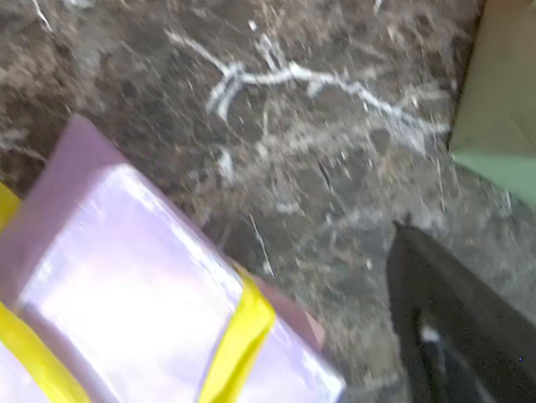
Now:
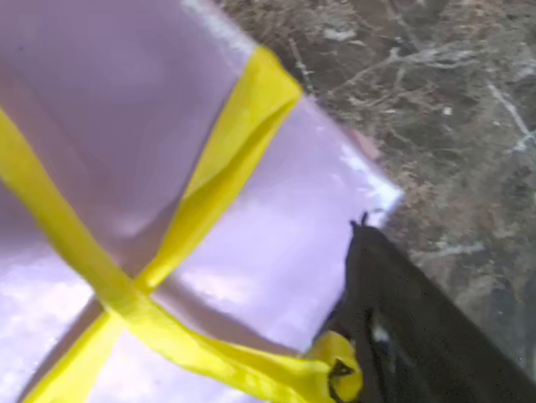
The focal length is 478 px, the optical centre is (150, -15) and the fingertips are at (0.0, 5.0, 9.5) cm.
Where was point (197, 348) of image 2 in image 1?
out of view
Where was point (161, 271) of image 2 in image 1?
out of view
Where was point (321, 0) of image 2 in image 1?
[274, 180]
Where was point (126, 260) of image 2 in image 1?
out of view
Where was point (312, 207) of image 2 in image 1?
out of view
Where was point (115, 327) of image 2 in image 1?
out of view
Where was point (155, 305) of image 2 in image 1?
out of view
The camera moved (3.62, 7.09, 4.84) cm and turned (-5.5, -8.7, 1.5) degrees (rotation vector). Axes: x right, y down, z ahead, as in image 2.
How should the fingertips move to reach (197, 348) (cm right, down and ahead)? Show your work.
In image 1: out of view, so can't triangulate
Depth ≈ 11.5 cm
Right of the camera ≈ 1.2 cm
Down from the camera ≈ 8.2 cm
Offset = (right, down, depth) - fingertips = (1.2, 8.2, 11.5) - (0.0, 5.0, 9.5) = (1.2, 3.2, 2.0) cm
Between the fingers? no
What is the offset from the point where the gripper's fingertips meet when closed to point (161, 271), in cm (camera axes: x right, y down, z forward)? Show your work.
In image 1: out of view, so can't triangulate
Depth ≈ 12.1 cm
Right of the camera ≈ 0.3 cm
Down from the camera ≈ 6.8 cm
Offset = (right, down, depth) - fingertips = (0.3, 6.8, 12.1) - (0.0, 5.0, 9.5) = (0.3, 1.8, 2.6) cm
Between the fingers? no
